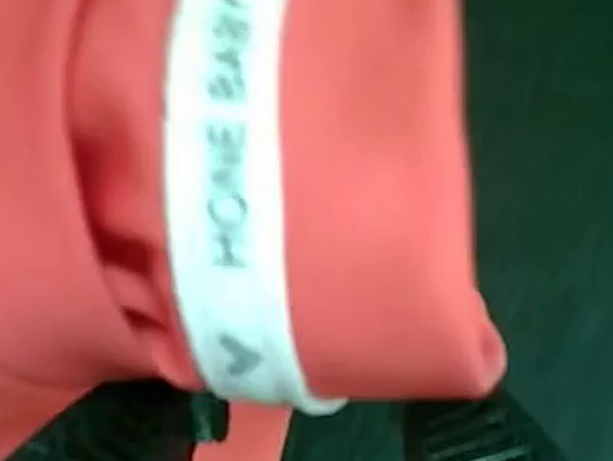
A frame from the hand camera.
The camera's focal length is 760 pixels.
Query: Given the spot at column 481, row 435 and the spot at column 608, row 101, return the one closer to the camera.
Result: The spot at column 481, row 435.
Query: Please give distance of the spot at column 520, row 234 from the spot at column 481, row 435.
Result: About 5.3 centimeters.
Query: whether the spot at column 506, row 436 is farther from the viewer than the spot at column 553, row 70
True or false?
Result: False.
